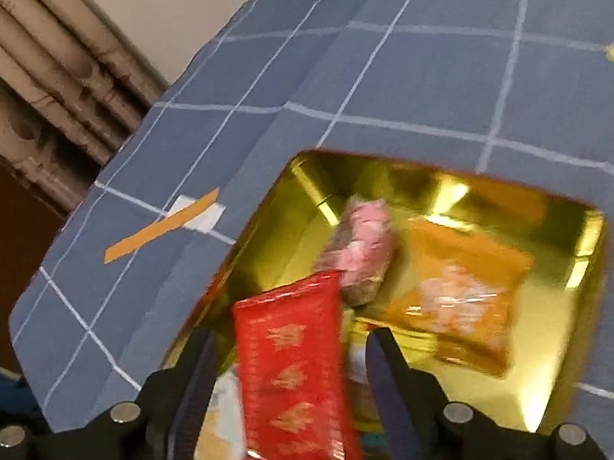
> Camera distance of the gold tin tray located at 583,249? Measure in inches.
6.1 inches.
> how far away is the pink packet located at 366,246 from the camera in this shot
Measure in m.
0.198 meters.
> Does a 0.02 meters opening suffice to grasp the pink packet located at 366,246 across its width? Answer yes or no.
No.
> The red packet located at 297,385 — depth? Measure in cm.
16.4 centimeters.
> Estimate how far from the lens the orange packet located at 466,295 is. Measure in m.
0.160 meters.
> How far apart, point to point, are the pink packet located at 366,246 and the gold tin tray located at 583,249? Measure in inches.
4.4 inches.
